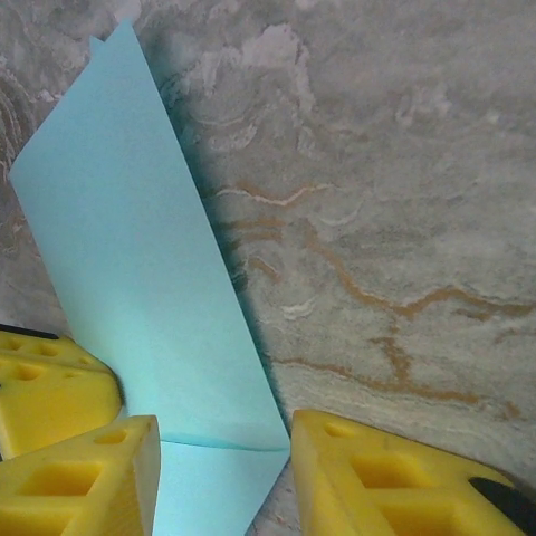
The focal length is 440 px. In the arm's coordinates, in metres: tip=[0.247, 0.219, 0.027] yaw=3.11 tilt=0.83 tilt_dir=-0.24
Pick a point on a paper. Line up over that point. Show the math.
Paper: at (102, 179)
Spot straight below the gripper: (262, 411)
Offset right in the image ≈ -0.057 m
Offset up in the image ≈ 0.050 m
Image right, in the arm's axes = (cos(yaw), sin(yaw)) = (cos(3.11), sin(3.11)) = (-1.000, 0.032)
Image up, in the arm's axes = (-sin(yaw), cos(yaw)) = (-0.032, -1.000)
Move = offset right × image right + offset up × image up = -0.057 × (-1.000, 0.032) + 0.050 × (-0.032, -1.000) = (0.055, -0.052) m
New position = tip + move = (0.247, 0.219) + (0.055, -0.052) = (0.302, 0.167) m
Length of the move = √(0.055² + (-0.052)²) = 0.076 m
Lined up to begin with (within 0.02 m)? 0.076 ≥ 0.02, so no
